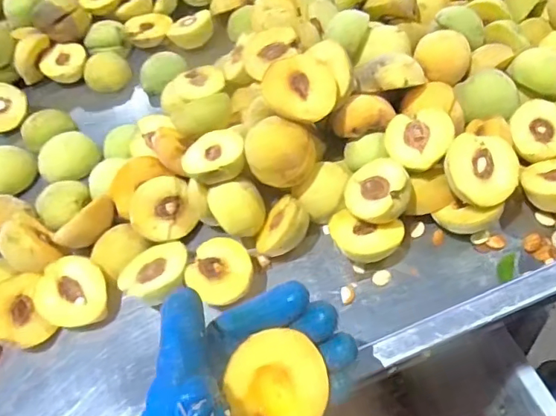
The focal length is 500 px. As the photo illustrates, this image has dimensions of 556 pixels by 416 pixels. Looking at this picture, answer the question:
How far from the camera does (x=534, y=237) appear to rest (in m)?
0.41

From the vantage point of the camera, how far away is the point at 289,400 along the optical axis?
10.64 inches

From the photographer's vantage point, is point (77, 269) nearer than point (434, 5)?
Yes

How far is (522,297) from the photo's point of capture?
1.092ft

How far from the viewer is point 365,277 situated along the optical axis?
0.42 m

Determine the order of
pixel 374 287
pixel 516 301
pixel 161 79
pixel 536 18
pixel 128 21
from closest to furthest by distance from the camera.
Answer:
pixel 516 301
pixel 374 287
pixel 536 18
pixel 161 79
pixel 128 21

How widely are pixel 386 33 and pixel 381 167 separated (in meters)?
0.16

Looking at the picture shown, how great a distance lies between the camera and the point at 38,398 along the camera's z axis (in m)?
0.42

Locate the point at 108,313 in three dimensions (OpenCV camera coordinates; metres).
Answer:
(-0.146, 0.092, 0.447)

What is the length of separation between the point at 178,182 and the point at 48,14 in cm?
32.9

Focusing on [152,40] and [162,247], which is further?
[152,40]

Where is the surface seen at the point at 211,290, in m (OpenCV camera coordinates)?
(-0.054, 0.068, 0.419)

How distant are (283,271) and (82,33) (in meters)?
0.46

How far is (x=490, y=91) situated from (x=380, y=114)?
10.8 centimetres

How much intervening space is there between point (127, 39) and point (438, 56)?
421 mm

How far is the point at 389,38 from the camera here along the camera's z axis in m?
0.49

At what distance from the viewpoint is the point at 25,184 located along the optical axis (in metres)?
0.57

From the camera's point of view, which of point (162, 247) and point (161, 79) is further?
point (161, 79)

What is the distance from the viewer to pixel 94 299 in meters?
0.45

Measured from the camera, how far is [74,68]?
0.67 metres

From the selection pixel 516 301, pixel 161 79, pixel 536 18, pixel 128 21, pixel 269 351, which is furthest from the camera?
pixel 128 21

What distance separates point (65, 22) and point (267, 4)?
0.26 metres

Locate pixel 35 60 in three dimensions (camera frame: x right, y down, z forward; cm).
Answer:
(-31.8, -19.4, 68.5)
